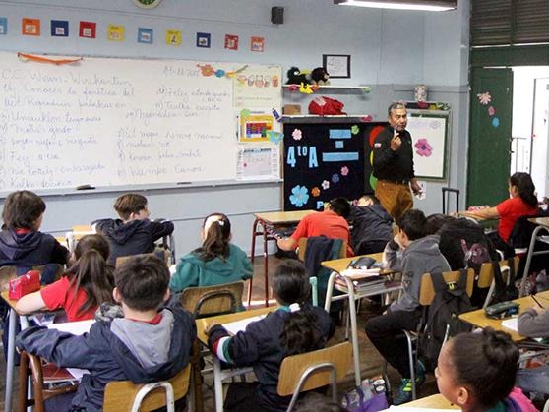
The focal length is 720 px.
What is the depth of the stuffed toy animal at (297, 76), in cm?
777.7
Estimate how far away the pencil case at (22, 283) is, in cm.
361.5
